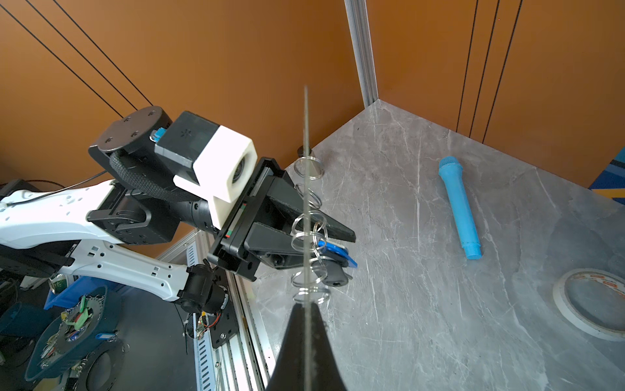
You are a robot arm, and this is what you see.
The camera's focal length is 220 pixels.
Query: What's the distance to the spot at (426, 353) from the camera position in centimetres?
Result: Approximately 38.1 cm.
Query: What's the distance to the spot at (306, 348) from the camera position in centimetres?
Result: Approximately 6.8 cm.
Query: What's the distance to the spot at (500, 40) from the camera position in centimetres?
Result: Approximately 42.0 cm.
